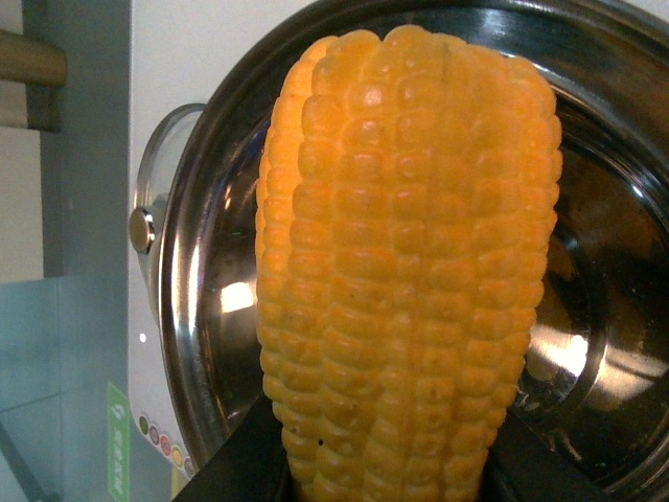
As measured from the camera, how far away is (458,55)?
0.060m

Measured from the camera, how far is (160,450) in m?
0.522

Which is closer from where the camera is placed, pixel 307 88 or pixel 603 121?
pixel 307 88

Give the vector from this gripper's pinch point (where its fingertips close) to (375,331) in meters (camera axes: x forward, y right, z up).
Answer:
(-0.040, -0.002, 0.012)

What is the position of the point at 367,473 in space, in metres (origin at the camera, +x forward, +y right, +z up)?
(0.063, 0.005, -0.033)

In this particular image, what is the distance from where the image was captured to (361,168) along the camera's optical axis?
60 mm

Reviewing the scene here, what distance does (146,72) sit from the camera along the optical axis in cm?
46.1

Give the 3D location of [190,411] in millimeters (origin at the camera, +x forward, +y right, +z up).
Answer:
(205, -71, -77)

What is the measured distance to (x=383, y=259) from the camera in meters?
0.060

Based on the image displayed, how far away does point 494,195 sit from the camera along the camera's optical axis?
0.060 meters

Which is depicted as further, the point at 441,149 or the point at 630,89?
the point at 630,89

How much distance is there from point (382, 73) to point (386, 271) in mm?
29

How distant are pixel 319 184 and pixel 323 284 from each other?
1.5 centimetres

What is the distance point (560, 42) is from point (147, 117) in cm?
45.9

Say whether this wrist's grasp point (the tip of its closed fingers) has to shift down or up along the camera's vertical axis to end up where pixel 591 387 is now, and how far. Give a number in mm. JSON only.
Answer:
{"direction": "down", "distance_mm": 36}

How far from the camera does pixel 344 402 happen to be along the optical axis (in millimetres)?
61

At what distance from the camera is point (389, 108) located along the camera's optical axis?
2.34 inches

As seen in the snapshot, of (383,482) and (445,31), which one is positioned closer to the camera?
(383,482)

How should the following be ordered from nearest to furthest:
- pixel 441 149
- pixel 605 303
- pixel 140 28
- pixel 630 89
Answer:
pixel 441 149 < pixel 630 89 < pixel 605 303 < pixel 140 28

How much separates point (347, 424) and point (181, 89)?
43.6 centimetres

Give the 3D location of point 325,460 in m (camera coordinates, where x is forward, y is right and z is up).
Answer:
(0.064, -0.001, -0.031)

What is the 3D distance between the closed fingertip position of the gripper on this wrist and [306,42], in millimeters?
105

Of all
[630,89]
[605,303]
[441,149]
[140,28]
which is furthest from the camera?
[140,28]

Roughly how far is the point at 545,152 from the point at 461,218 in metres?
0.017

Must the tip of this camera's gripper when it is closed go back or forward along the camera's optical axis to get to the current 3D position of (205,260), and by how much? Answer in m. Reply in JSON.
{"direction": "forward", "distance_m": 0.100}

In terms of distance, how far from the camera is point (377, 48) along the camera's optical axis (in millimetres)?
63
